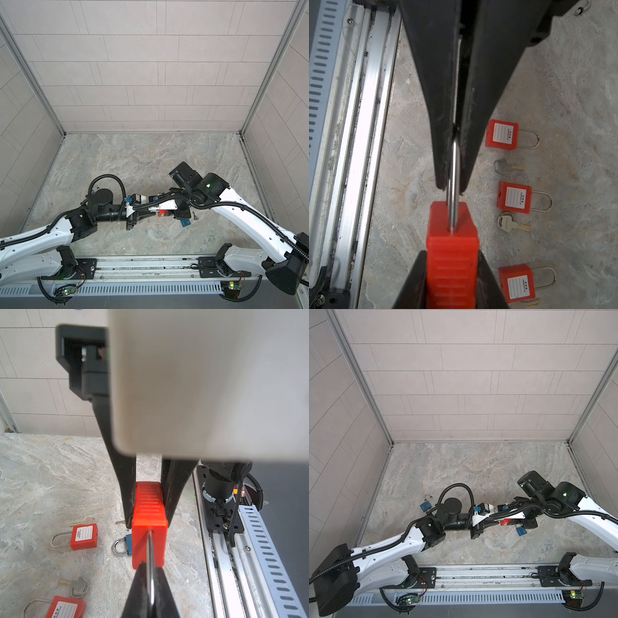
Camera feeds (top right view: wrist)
which closer to hand, the shackle at (453, 175) or the key at (506, 224) - The shackle
